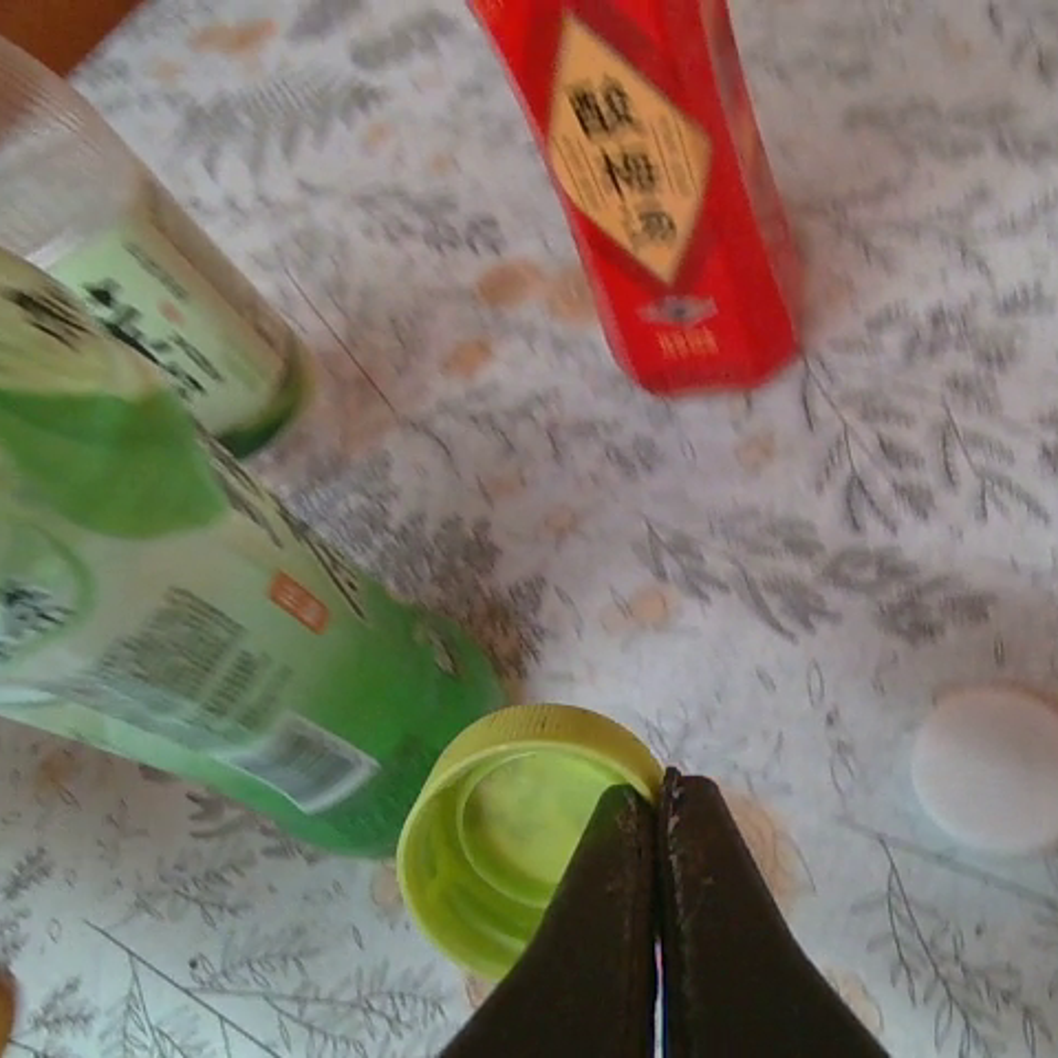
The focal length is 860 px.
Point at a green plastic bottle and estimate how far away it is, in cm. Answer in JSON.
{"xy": [131, 605], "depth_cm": 13.3}
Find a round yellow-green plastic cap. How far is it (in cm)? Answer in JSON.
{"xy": [503, 810], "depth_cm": 10.0}
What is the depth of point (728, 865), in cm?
7.1
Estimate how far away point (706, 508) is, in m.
0.27
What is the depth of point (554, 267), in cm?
34.8
